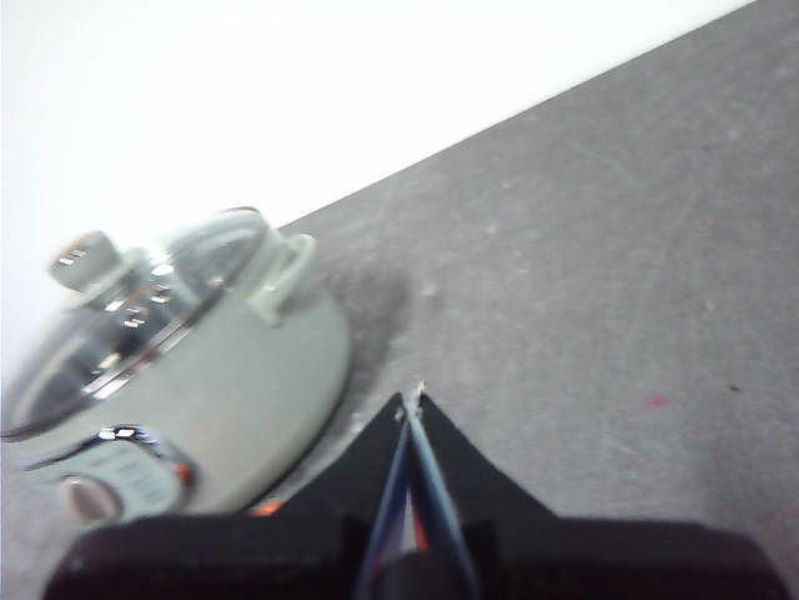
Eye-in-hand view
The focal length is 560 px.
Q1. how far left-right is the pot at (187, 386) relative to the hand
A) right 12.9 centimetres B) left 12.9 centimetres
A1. B) left 12.9 centimetres

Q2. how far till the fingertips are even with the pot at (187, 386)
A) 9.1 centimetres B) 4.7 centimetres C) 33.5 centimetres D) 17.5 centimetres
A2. D) 17.5 centimetres

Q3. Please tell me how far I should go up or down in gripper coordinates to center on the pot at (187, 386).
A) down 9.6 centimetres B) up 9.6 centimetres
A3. A) down 9.6 centimetres

